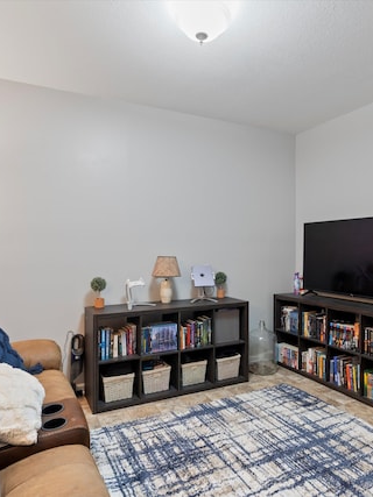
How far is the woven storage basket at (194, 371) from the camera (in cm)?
312.4
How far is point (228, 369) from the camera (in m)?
3.251
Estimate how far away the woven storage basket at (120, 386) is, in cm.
279.1
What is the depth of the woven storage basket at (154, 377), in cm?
295.1
